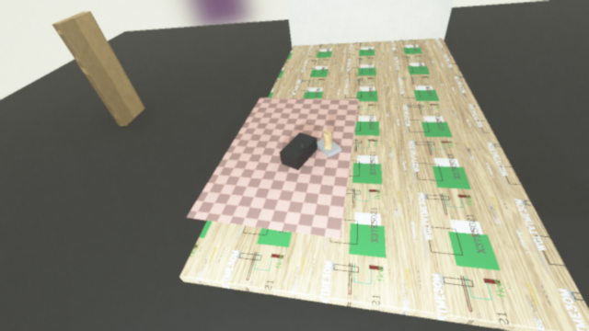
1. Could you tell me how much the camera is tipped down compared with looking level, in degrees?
43
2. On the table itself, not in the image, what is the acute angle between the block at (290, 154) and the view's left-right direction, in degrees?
55
